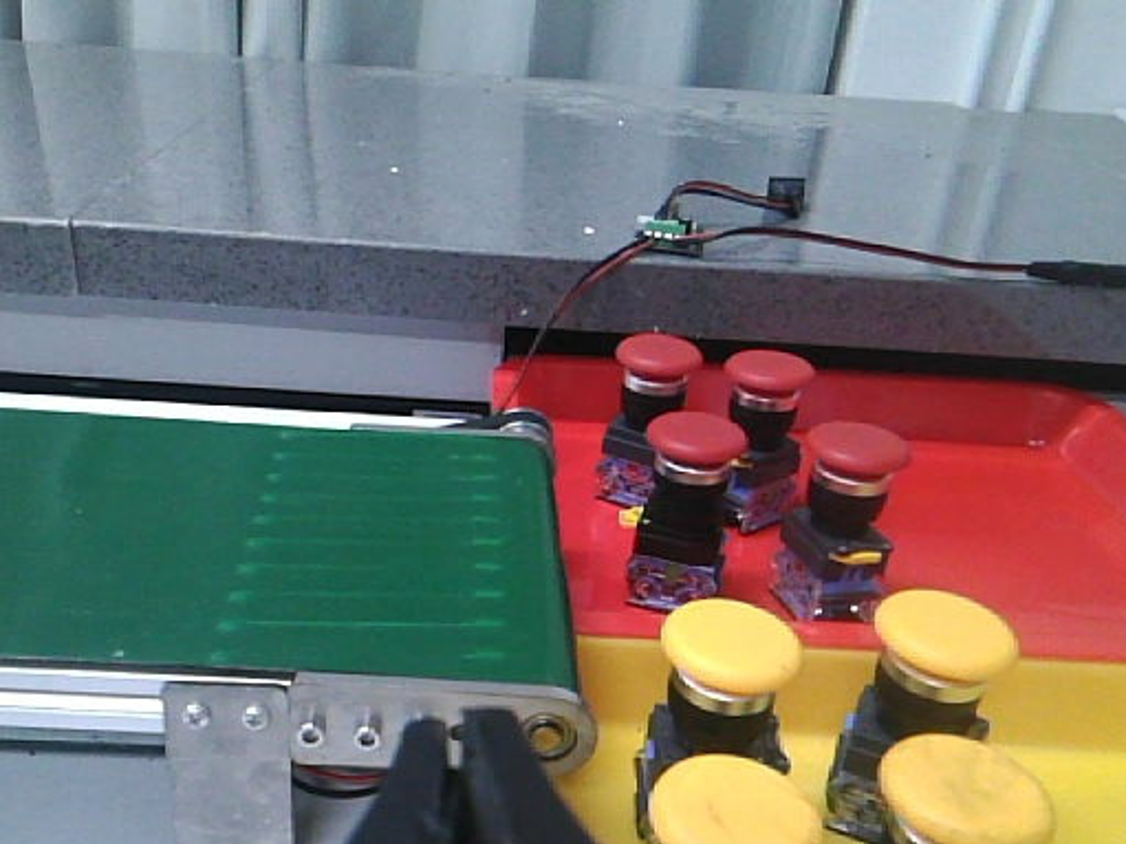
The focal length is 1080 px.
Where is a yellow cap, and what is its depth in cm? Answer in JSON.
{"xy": [939, 633], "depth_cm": 30.7}
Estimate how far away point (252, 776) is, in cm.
29.7
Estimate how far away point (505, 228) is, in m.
0.577
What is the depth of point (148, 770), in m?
0.351
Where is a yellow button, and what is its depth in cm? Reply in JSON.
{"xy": [734, 648], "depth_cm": 29.2}
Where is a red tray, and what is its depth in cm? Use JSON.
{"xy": [1023, 507], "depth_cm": 53.6}
